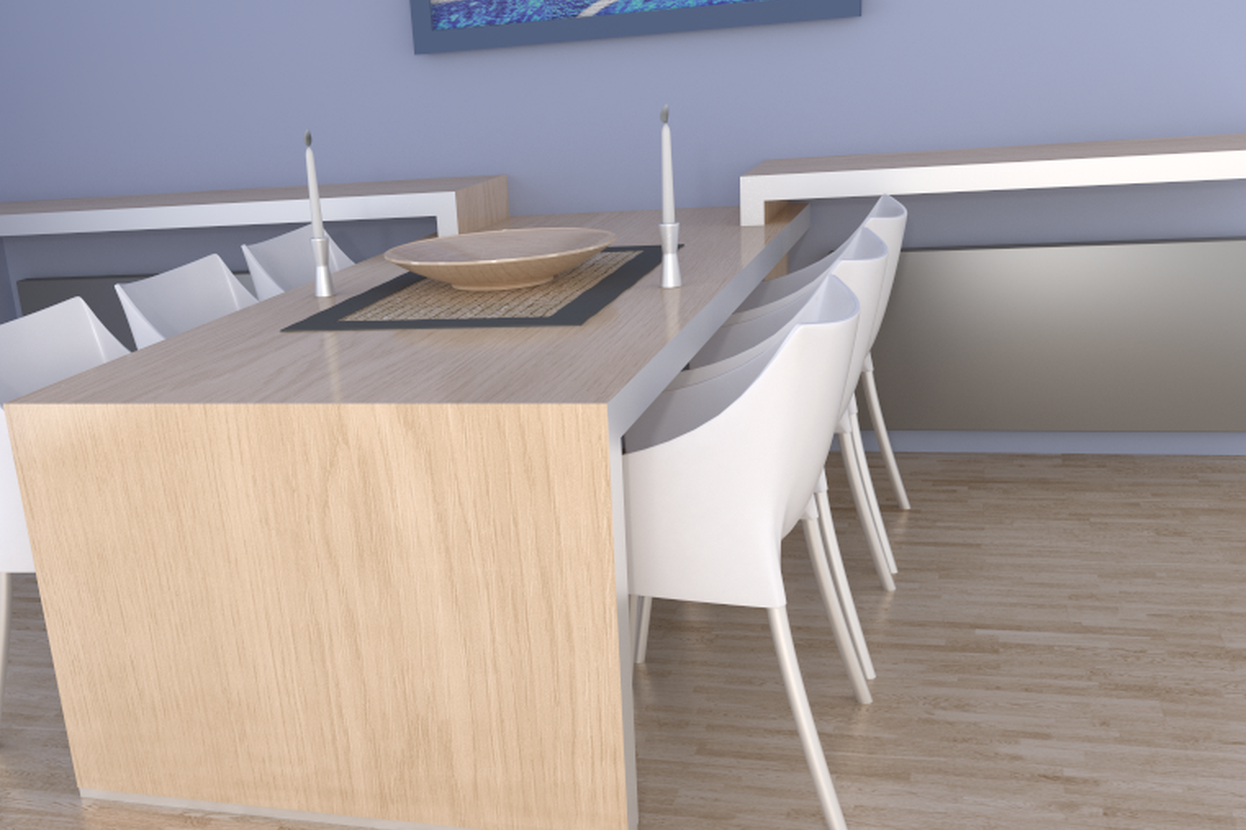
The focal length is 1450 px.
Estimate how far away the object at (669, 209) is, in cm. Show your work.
Opposite edges: (667, 107), (672, 287)
True size ≈ 35.3 cm
Size in pixels = sqrt((672 - 667)^2 + (287 - 107)^2) = 180 px
Distance = focal length * true size / size in pixels = 1450 * 35.3 / 180 = 284.4 cm
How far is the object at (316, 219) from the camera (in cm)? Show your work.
Opposite edges: (308, 131), (321, 297)
True size ≈ 35.6 cm
Size in pixels = sqrt((321 - 308)^2 + (297 - 131)^2) = 167 px
Distance = focal length * true size / size in pixels = 1450 * 35.6 / 167 = 309.1 cm
